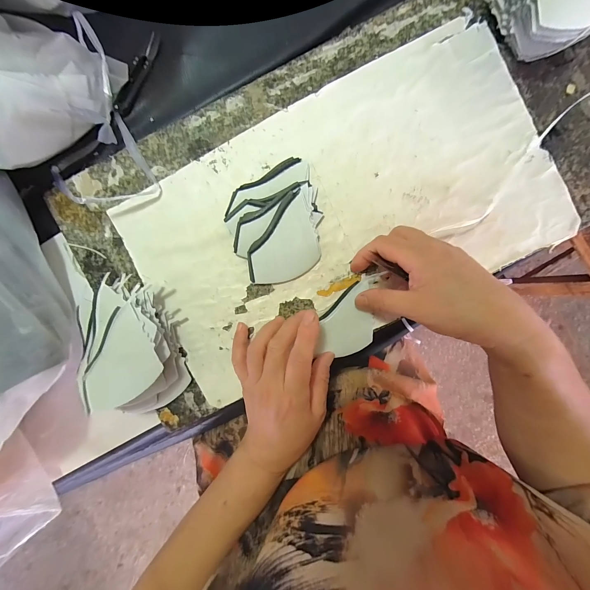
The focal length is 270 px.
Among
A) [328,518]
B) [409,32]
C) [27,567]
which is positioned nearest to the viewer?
[328,518]

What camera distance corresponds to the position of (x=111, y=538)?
1087mm

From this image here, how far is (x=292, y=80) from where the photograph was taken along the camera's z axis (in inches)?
11.23

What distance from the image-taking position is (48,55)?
252 millimetres

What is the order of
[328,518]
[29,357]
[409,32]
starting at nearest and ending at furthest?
[328,518]
[29,357]
[409,32]

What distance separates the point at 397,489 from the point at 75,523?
1.472 m

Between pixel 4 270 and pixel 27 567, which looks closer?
pixel 4 270

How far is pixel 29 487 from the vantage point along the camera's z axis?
0.996 feet

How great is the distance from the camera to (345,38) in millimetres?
282

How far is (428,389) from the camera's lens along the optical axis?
41.4 centimetres

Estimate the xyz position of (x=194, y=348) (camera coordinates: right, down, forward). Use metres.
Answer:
(-0.111, 0.059, 0.298)

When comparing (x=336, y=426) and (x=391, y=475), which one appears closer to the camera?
(x=391, y=475)

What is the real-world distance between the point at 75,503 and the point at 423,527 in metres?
1.456

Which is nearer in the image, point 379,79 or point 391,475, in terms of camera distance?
point 391,475

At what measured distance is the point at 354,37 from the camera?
0.925ft

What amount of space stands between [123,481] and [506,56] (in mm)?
1560

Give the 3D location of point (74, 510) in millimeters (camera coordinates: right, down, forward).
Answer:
(-876, 858, 1070)

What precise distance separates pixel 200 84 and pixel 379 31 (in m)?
0.203

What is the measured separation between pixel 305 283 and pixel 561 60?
0.353 metres

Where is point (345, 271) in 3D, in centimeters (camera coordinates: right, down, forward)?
(5.4, -2.5, 29.2)

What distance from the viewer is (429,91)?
28.2 centimetres

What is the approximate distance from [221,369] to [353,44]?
0.374 meters

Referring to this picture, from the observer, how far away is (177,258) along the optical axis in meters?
0.293
